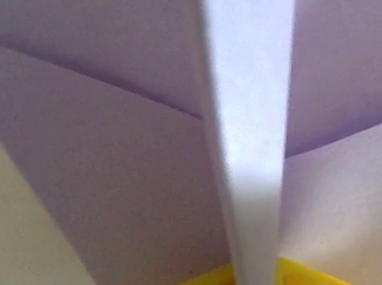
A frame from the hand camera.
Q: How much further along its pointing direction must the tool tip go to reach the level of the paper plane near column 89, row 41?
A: Approximately 1.0 centimetres.
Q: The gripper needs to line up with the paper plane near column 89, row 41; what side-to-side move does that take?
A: It comes to 3.1 centimetres to the left.
